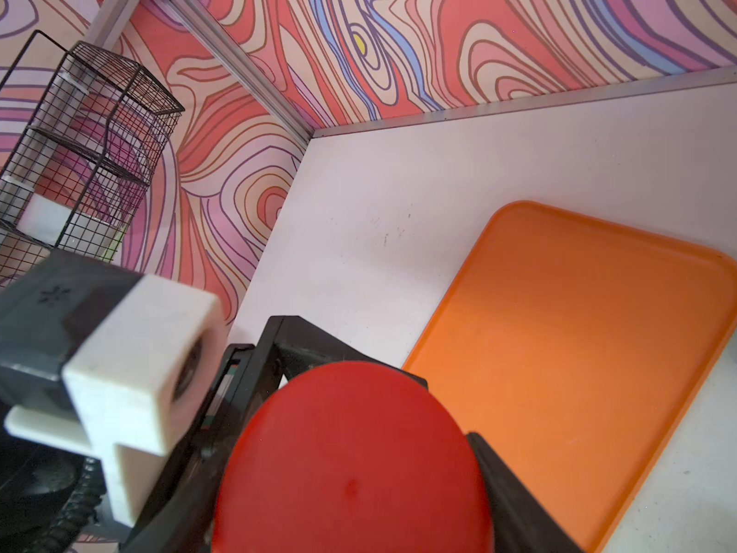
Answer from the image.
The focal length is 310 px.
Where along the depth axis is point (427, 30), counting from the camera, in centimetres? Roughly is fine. 45 centimetres
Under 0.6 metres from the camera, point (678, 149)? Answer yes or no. yes
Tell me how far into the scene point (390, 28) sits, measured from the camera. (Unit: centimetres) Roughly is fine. 46 centimetres
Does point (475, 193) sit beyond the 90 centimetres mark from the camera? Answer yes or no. no
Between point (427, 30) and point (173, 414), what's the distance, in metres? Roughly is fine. 0.53 metres
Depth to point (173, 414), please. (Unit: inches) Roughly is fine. 3 inches
